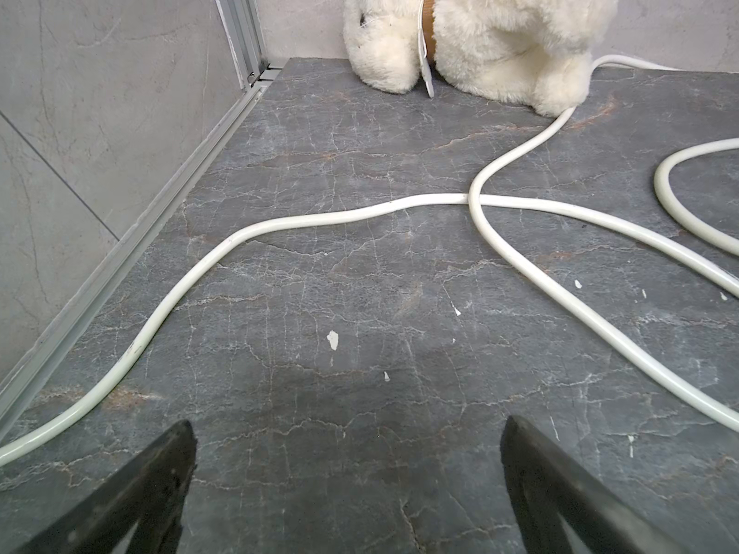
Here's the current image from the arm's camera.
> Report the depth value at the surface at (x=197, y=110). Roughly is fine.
About 34 cm.
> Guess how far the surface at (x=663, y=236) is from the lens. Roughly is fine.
About 20 cm.
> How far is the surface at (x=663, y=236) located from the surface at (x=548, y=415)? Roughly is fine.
About 14 cm.
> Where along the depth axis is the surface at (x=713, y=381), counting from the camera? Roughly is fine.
About 16 cm.
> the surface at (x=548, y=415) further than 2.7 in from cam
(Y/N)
Y.
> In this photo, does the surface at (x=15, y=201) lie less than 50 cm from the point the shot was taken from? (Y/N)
Y.
